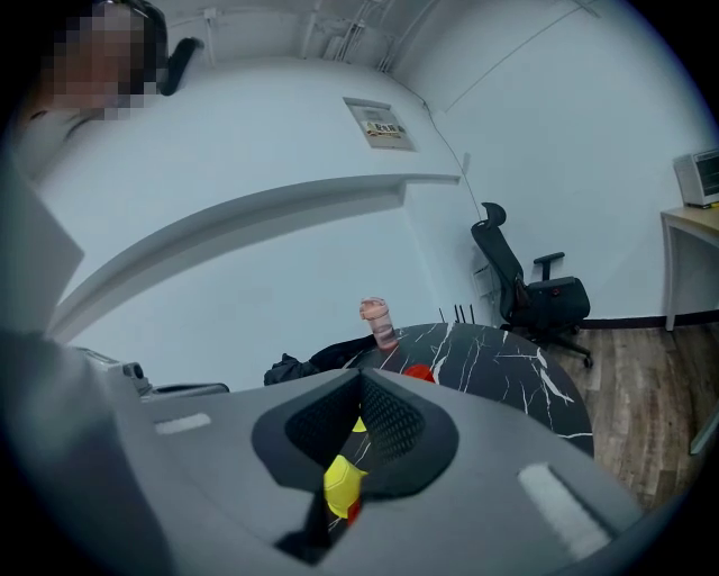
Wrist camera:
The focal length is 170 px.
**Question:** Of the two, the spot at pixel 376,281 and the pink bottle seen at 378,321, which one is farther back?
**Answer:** spot at pixel 376,281

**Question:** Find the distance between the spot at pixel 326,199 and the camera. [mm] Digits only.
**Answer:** 880

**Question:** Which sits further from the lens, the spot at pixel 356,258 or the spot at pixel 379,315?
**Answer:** spot at pixel 356,258

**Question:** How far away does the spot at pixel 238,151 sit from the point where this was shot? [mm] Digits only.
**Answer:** 559

